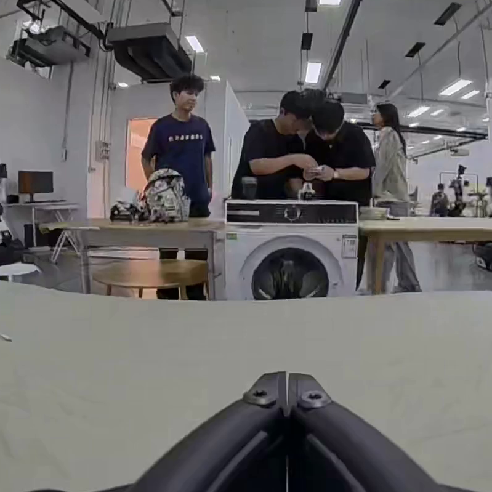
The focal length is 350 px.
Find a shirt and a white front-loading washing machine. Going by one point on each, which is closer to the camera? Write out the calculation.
Shirt: at (177, 145), depth ≈ 236.3 cm
White front-loading washing machine: at (284, 247), depth ≈ 151.0 cm
Depths: 151.0 < 236.3
Closer: white front-loading washing machine
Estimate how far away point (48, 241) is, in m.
4.752
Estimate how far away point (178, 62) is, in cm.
560.6
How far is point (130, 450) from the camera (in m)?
0.342
